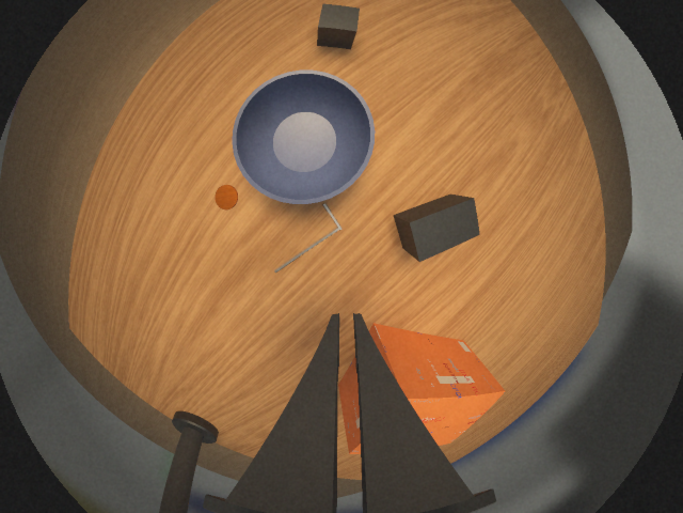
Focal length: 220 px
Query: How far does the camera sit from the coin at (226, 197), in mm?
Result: 165 mm
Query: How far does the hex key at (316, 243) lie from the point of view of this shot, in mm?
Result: 186 mm
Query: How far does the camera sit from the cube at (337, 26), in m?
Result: 0.105 m
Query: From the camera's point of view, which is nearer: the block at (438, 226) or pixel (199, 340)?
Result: the block at (438, 226)
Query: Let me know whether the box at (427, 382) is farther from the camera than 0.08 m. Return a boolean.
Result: true
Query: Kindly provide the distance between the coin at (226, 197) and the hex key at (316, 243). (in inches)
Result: 3.4 in
